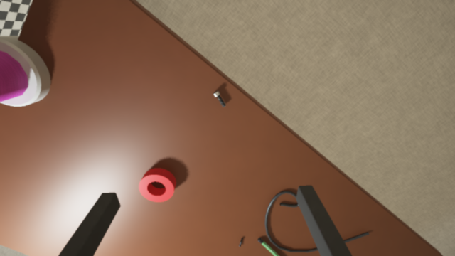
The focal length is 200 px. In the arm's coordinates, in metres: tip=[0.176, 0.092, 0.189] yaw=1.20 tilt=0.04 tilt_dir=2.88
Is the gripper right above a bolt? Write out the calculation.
Bolt: pixel (219, 98)
Spot straight below the gripper: (216, 100)
Error right in the image ≈ 0.005 m
Error up in the image ≈ 0.005 m
Image right, in the arm's axes = (cos(yaw), sin(yaw)) = (cos(1.20), sin(1.20)) = (0.362, 0.932)
Image up, in the arm's axes = (-sin(yaw), cos(yaw)) = (-0.932, 0.362)
Move = error right * image right + error up * image up = 0.005 * (0.362, 0.932) + 0.005 * (-0.932, 0.362) = (-0.003, 0.006) m
Goal = tip + move = (0.176, 0.092) + (-0.003, 0.006) = (0.173, 0.098) m
Distance to move = sqrt((-0.003)^2 + 0.006^2) = 0.007 m
Lined up (within 0.02 m)? 0.007 < 0.02, so yes
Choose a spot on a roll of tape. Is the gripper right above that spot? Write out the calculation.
Roll of tape: pixel (154, 191)
Spot straight below the gripper: (216, 100)
Error right in the image ≈ -0.117 m
Error up in the image ≈ -0.163 m
Image right, in the arm's axes = (cos(yaw), sin(yaw)) = (cos(1.20), sin(1.20)) = (0.362, 0.932)
Image up, in the arm's axes = (-sin(yaw), cos(yaw)) = (-0.932, 0.362)
Move = error right * image right + error up * image up = -0.117 * (0.362, 0.932) + (-0.163) * (-0.932, 0.362) = (0.110, -0.168) m
Goal = tip + move = (0.176, 0.092) + (0.110, -0.168) = (0.286, -0.076) m
Distance to move = sqrt(0.110^2 + (-0.168)^2) = 0.201 m
Lined up (within 0.02 m)? 0.201 >= 0.02, so no
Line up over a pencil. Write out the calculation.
Pencil: pixel (267, 247)
Spot straight below the gripper: (216, 100)
Error right in the image ≈ 0.098 m
Error up in the image ≈ -0.327 m
Image right, in the arm's axes = (cos(yaw), sin(yaw)) = (cos(1.20), sin(1.20)) = (0.362, 0.932)
Image up, in the arm's axes = (-sin(yaw), cos(yaw)) = (-0.932, 0.362)
Move = error right * image right + error up * image up = 0.098 * (0.362, 0.932) + (-0.327) * (-0.932, 0.362) = (0.340, -0.027) m
Goal = tip + move = (0.176, 0.092) + (0.340, -0.027) = (0.516, 0.065) m
Distance to move = sqrt(0.340^2 + (-0.027)^2) = 0.341 m
Lined up already (within 0.02 m)? 0.341 >= 0.02, so no
